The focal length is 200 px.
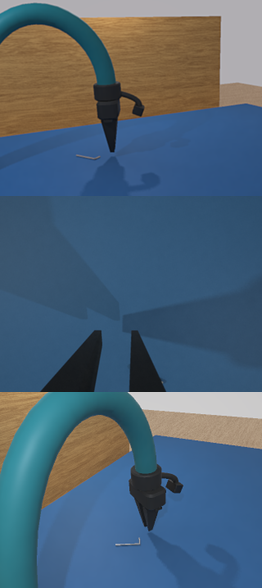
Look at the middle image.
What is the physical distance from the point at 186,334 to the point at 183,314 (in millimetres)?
14

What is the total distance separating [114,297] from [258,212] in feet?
0.29

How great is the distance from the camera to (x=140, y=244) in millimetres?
111

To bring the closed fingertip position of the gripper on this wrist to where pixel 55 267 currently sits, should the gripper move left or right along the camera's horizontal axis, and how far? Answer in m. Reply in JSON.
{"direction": "left", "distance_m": 0.035}

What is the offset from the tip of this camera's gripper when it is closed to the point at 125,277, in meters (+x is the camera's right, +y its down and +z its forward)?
(0.005, -0.034, 0.002)

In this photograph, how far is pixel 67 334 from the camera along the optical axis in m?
0.13

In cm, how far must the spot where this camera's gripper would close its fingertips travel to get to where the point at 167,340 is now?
3.6

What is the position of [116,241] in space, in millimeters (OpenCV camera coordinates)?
(-8, -28, 111)

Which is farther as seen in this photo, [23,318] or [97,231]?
[23,318]

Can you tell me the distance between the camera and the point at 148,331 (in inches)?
5.11

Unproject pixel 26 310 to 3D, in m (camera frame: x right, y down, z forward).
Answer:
(-0.066, 0.010, 0.129)

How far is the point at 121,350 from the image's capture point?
136 millimetres

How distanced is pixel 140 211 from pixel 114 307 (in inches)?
2.21

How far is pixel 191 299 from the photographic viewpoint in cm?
12.1

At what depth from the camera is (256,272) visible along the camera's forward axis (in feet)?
0.37

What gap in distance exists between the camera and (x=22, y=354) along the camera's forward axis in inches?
5.57

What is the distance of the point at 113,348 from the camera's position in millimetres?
136

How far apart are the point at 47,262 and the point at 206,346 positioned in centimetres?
11.1

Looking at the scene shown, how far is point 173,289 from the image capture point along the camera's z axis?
11.9 cm

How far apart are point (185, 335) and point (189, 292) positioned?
0.093 feet

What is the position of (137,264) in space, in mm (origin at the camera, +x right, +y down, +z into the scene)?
(4, -16, 115)
